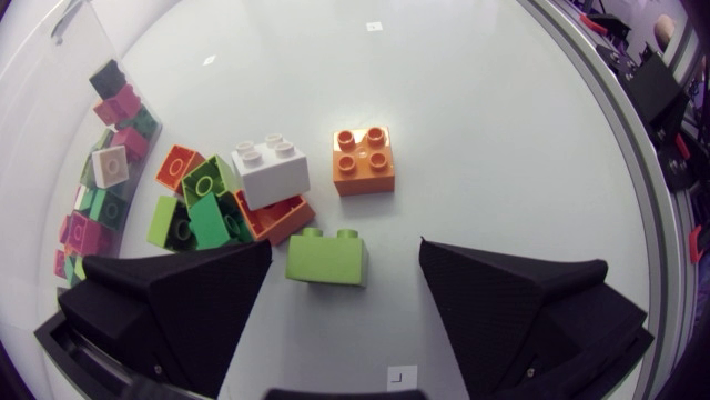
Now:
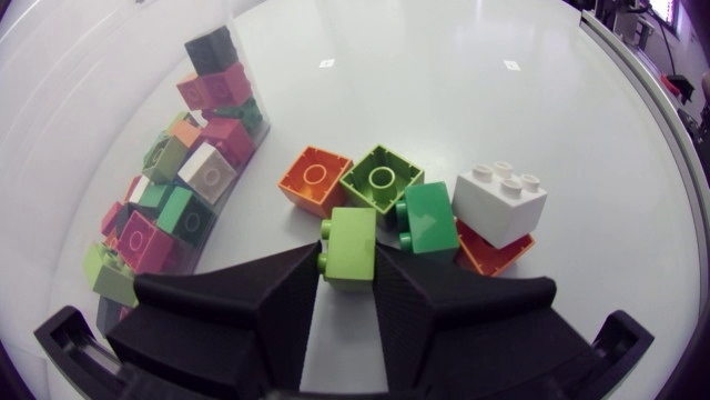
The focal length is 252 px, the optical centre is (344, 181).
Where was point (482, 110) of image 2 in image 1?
[322, 79]
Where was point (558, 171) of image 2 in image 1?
[391, 125]
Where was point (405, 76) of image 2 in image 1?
[265, 60]
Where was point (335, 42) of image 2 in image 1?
[223, 36]
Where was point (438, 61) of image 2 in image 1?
[300, 39]
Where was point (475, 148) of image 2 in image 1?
[303, 116]
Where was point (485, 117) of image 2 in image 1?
[323, 85]
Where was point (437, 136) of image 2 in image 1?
[274, 111]
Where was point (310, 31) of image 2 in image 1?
[209, 27]
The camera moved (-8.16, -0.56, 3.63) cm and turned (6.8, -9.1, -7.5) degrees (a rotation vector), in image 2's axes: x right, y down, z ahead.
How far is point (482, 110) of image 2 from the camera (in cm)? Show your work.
Match in image 1: (322, 79)
Lens distortion: too large to triangulate
Depth by eye ≈ 16.6 cm
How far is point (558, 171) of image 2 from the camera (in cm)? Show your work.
Match in image 1: (391, 125)
Lens distortion: too large to triangulate
Depth by eye ≈ 12.2 cm
